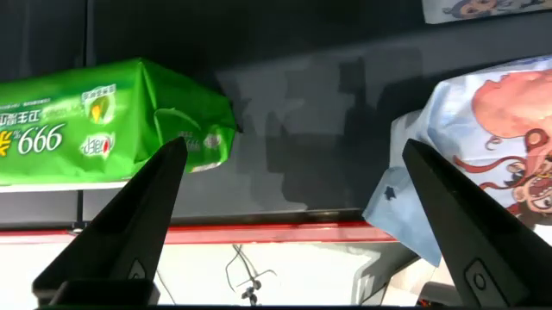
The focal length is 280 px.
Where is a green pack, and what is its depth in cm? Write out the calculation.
Location: (90, 117)
Edge pixels: (106, 65), (121, 179)
Apparent size = sqrt((121 - 106)^2 + (179 - 65)^2) = 115 px
Actual size: about 6.6 cm
Depth = focal length * actual size / apparent size = 280 * 6.6 / 115 = 16.1 cm
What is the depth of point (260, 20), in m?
0.25
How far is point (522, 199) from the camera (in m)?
0.10
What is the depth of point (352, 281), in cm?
110.5
